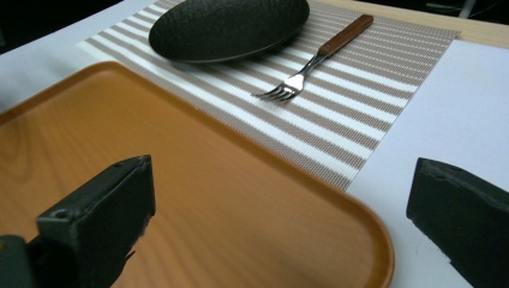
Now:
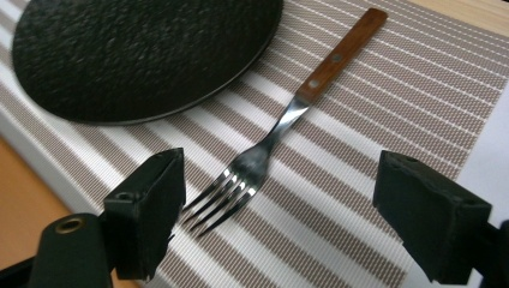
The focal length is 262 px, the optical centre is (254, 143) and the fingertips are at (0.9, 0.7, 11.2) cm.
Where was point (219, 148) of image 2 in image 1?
[269, 79]
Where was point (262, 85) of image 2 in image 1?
[294, 52]
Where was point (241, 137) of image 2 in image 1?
[283, 74]
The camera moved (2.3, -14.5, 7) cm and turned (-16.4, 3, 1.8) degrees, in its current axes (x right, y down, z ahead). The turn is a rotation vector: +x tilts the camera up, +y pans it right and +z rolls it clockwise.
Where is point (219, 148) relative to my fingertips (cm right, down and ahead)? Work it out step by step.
Match in image 1: (269, 79)
Lens distortion: small
Without the rotation = (269, 79) rotated by (16.4, -3, -1.8) degrees = (253, -9)
Parallax in y = -9 - 148 = -157 px
Pixels from centre = -9 - 143 = -152 px
Depth = (focal length * move down - pixels from centre * move ahead) / parallax = (262 * (-14.5) - (-152) * 7) / (-157) = (-3799 - (-1064)) / (-157) = -2735 / (-157) = 17.4 cm
Right of the camera = (x - centre x) * depth / focal length = (219 - 254) * 17.4 / 262 = -2.3 cm
Down from the camera = (y - centre y) * depth / focal length = (148 - 143) * 17.4 / 262 = 0.3 cm
Offset = (right, down, depth) - fingertips = (-2.3, 0.3, 17.4) - (0.9, 0.7, 11.2) = (-3.2, -0.4, 6.2) cm
If I closed now, would that point be between the fingertips? no
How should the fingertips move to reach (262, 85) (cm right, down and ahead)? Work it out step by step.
Match in image 1: (294, 52)
Lens distortion: small
Without the rotation = (294, 52) rotated by (16.4, -3, -1.8) degrees = (281, -44)
Parallax in y = -44 - 85 = -129 px
Pixels from centre = -44 - 143 = -187 px
Depth = (focal length * move down - pixels from centre * move ahead) / parallax = (262 * (-14.5) - (-187) * 7) / (-129) = (-3799 - (-1309)) / (-129) = -2490 / (-129) = 19.3 cm
Right of the camera = (x - centre x) * depth / focal length = (262 - 254) * 19.3 / 262 = 0.6 cm
Down from the camera = (y - centre y) * depth / focal length = (85 - 143) * 19.3 / 262 = -4.3 cm
Offset = (right, down, depth) - fingertips = (0.6, -4.3, 19.3) - (0.9, 0.7, 11.2) = (-0.3, -5.0, 8.1) cm
If I closed now, would that point be between the fingertips? no
